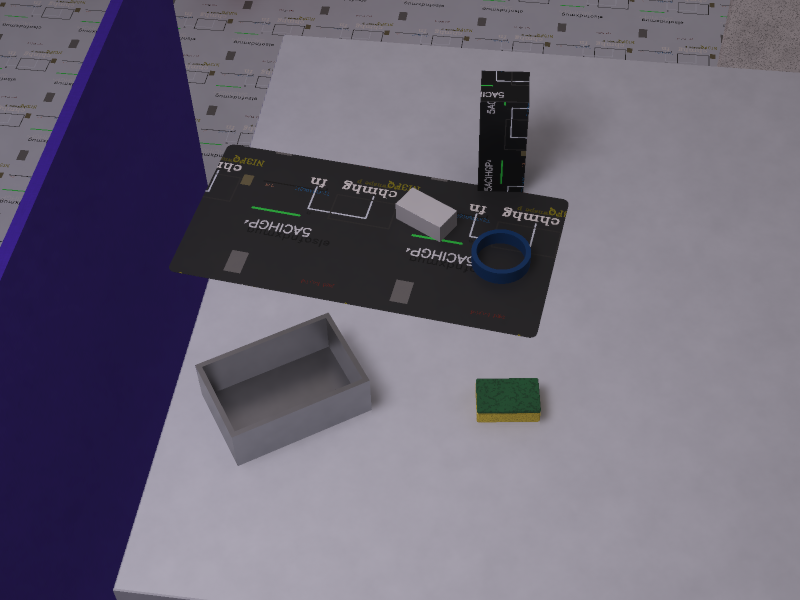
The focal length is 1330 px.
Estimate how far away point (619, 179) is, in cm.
217.5
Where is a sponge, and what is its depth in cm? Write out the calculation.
Pixel: (508, 400)
Opposite edges: (476, 399), (539, 399)
Span in the image = 539 - 476 = 63 px
Actual span ≈ 8.8 cm
Depth = focal length · actual span / span in the image = 1330 · 8.8 / 63 = 185.8 cm
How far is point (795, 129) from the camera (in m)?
2.241
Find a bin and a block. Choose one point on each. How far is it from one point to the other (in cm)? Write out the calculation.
Bin: at (284, 388), depth ≈ 191.7 cm
Block: at (426, 214), depth ≈ 208.7 cm
Gap in the image plane ≈ 33.3 cm
Depth gap = 208.7 - 191.7 = 17.0 cm
Total distance = √(gap in the image plane² + depth gap²) = √(33.3² + 17.0²) = 37.4 cm
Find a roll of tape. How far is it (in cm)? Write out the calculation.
Pixel: (504, 239)
Opposite edges: (471, 256), (530, 256)
Span in the image = 530 - 471 = 59 px
Actual span ≈ 9.0 cm
Depth = focal length · actual span / span in the image = 1330 · 9.0 / 59 = 202.9 cm
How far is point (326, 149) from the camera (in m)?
2.236
